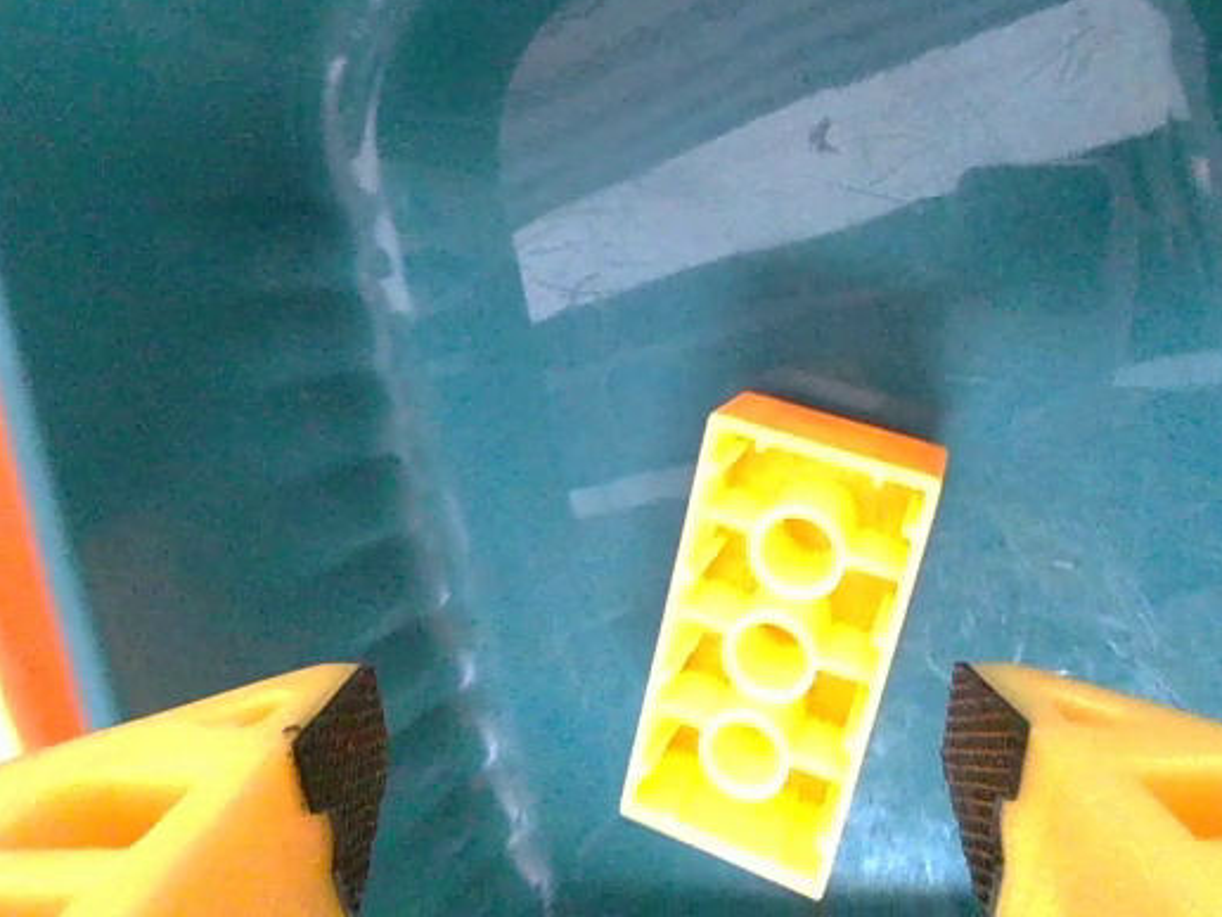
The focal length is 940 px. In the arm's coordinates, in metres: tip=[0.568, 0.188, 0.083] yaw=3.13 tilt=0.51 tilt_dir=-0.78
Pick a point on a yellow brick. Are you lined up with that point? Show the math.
Yellow brick: at (785, 645)
Spot straight below the gripper: (772, 584)
Error right in the picture ≈ 0.000 m
Error up in the picture ≈ -0.011 m
Picture right, in the arm's axes = (cos(yaw), sin(yaw)) = (cos(3.13), sin(3.13)) = (-1.000, 0.012)
Picture up, in the arm's axes = (-sin(yaw), cos(yaw)) = (-0.012, -1.000)
Move = error right × picture right + error up × picture up = 0.000 × (-1.000, 0.012) + (-0.011) × (-0.012, -1.000) = (0.000, 0.011) m
Target = tip + move = (0.568, 0.188) + (0.000, 0.011) = (0.568, 0.199) m
Length of the move = √(0.000² + 0.011²) = 0.011 m
Lined up (within 0.02 m)? 0.011 < 0.02, so yes
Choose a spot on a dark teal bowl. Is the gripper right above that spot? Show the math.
Dark teal bowl: at (166, 254)
Spot straight below the gripper: (772, 584)
Error right in the picture ≈ -0.088 m
Error up in the picture ≈ 0.046 m
Picture right, in the arm's axes = (cos(yaw), sin(yaw)) = (cos(3.13), sin(3.13)) = (-1.000, 0.012)
Picture up, in the arm's axes = (-sin(yaw), cos(yaw)) = (-0.012, -1.000)
Move = error right × picture right + error up × picture up = -0.088 × (-1.000, 0.012) + 0.046 × (-0.012, -1.000) = (0.087, -0.047) m
Target = tip + move = (0.568, 0.188) + (0.087, -0.047) = (0.655, 0.141) m
Length of the move = √(0.087² + (-0.047)²) = 0.099 m
Lined up (within 0.02 m)? 0.099 ≥ 0.02, so no
